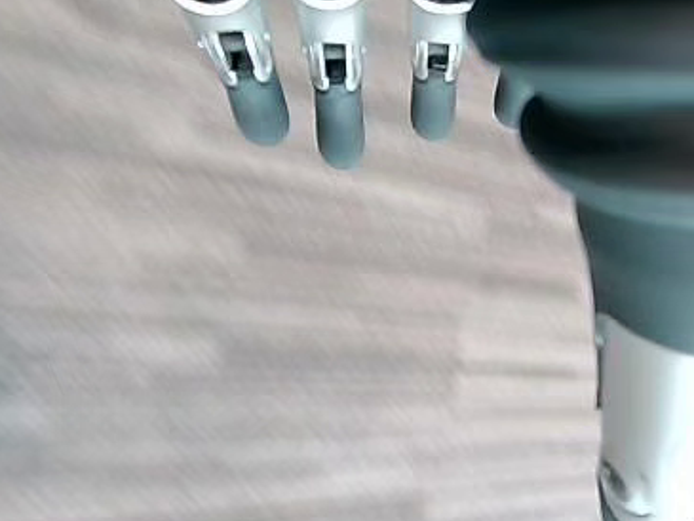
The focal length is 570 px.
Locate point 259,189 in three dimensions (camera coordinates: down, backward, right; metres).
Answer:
(-0.072, -0.593, -0.086)

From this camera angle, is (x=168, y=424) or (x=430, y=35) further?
(x=168, y=424)

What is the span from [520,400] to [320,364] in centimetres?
29.4

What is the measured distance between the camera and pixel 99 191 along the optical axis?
544mm

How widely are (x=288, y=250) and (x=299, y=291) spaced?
4.6 cm

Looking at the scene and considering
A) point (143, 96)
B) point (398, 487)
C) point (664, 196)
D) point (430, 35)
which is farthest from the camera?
point (398, 487)

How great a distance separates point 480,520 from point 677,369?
2.499 feet

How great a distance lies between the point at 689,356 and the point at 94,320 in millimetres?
553

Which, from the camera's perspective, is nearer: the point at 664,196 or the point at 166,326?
the point at 664,196

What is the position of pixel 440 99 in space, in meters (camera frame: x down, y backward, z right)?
(-0.050, -0.175, 0.029)

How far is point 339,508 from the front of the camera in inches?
26.17

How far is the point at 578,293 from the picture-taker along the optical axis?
2.525 ft

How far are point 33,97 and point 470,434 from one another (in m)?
0.587

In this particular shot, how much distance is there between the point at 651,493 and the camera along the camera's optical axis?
118mm

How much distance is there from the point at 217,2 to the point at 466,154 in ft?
1.890

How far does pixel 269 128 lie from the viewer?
176 millimetres

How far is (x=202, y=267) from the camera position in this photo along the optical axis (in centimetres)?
58.1

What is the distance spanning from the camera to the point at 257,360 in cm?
61.1

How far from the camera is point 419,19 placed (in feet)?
0.481

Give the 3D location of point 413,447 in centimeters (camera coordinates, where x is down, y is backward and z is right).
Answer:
(22.8, -69.6, 8.1)

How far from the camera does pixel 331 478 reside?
0.656 m

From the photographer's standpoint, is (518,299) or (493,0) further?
(518,299)

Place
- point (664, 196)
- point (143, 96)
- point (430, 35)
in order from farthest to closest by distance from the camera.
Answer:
point (143, 96) → point (430, 35) → point (664, 196)
